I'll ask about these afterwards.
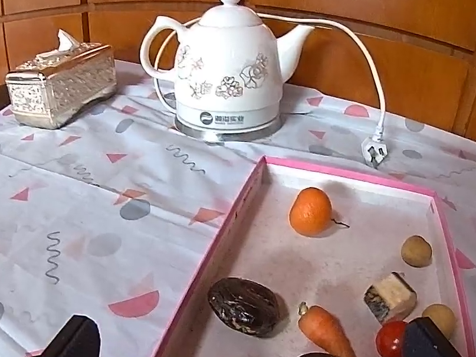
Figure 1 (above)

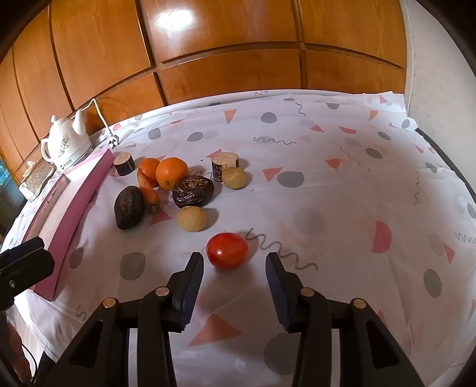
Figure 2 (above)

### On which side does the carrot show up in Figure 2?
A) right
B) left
B)

